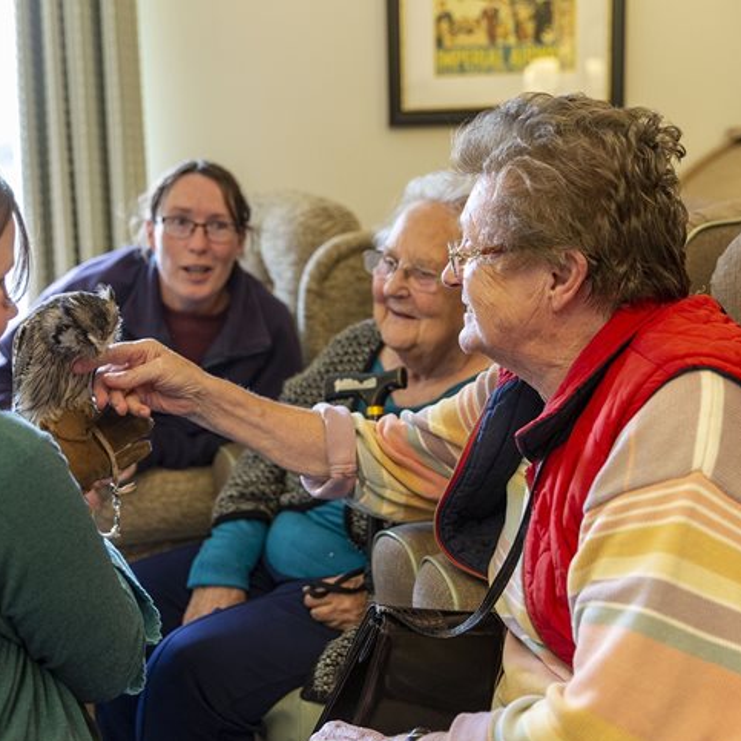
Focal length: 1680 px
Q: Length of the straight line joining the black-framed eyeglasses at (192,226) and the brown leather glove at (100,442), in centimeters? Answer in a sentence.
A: In the real scene, the black-framed eyeglasses at (192,226) and the brown leather glove at (100,442) are separated by 121 centimetres, point to point.
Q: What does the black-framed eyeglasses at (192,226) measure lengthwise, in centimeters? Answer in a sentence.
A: The estimated length of the black-framed eyeglasses at (192,226) is 14 centimetres.
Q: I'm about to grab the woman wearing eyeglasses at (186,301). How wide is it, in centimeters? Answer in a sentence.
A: The physical width of the woman wearing eyeglasses at (186,301) comes out to 47 centimetres.
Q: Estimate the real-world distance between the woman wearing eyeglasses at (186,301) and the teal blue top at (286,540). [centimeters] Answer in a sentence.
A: The woman wearing eyeglasses at (186,301) and the teal blue top at (286,540) sit about 75 centimetres from each other.
